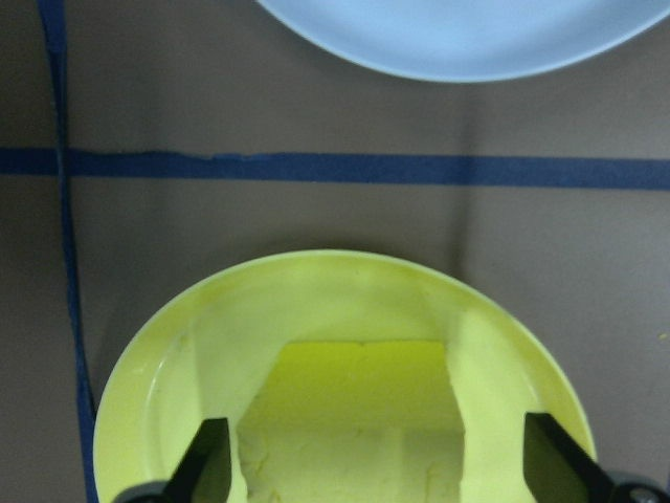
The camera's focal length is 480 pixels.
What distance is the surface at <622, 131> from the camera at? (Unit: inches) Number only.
6.8
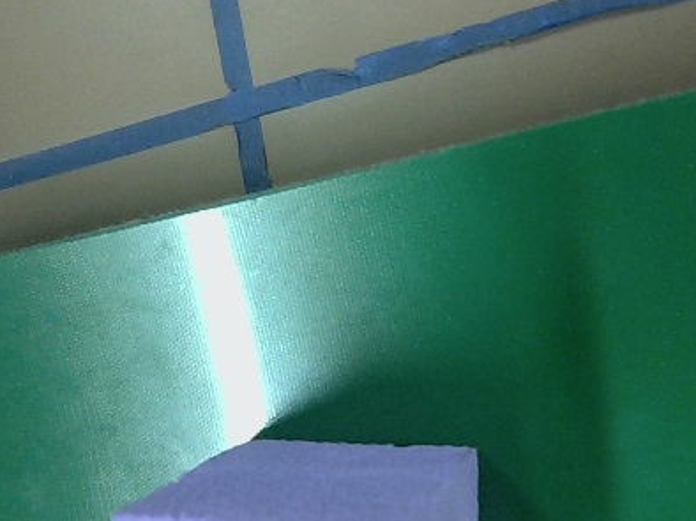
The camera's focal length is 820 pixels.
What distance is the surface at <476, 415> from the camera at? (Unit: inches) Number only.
7.3
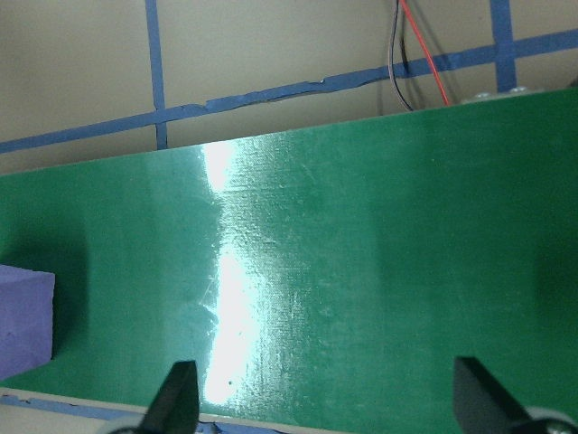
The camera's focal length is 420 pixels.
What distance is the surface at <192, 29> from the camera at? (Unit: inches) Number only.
11.9
